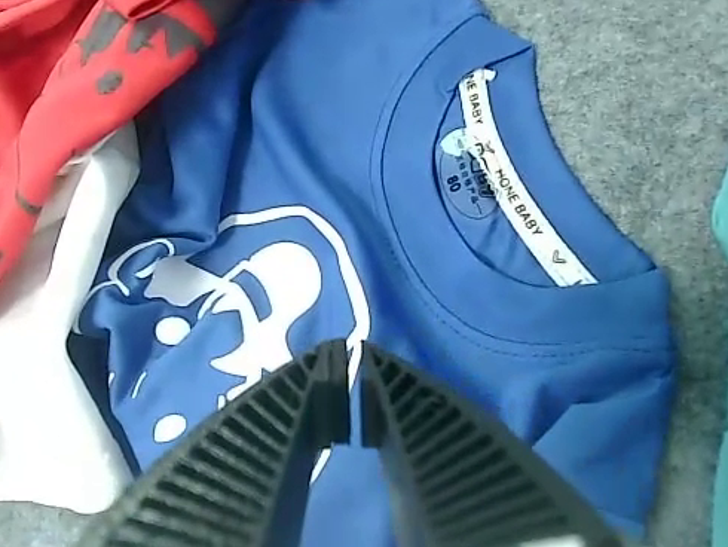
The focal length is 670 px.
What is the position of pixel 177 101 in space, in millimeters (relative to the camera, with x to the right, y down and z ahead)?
(-73, -68, 264)

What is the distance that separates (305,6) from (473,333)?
15.3cm

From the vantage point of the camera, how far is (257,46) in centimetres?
27.2

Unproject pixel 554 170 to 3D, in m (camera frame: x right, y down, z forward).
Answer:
(0.065, -0.035, 0.226)

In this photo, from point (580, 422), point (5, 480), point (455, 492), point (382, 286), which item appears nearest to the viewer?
point (455, 492)

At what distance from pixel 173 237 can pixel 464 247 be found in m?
0.11

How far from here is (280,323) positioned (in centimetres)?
23.6

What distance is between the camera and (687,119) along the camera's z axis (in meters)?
0.22

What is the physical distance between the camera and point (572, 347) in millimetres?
207

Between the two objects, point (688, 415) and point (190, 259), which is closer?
point (688, 415)

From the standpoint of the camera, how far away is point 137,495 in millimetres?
92

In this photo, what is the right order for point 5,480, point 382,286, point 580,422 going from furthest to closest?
point 5,480 > point 382,286 > point 580,422

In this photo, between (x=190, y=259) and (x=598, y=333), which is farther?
(x=190, y=259)

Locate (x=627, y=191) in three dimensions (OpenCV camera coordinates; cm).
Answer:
(8.7, -2.7, 21.8)

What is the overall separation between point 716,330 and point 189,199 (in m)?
0.19

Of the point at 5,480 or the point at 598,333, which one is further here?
the point at 5,480

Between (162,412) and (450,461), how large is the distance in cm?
15.2

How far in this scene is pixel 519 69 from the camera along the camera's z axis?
0.788ft

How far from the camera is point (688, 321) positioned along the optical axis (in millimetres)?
204

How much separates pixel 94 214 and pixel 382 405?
6.32 inches

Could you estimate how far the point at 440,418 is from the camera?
0.354 feet

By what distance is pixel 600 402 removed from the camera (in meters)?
0.20

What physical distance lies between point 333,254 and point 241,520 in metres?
0.15
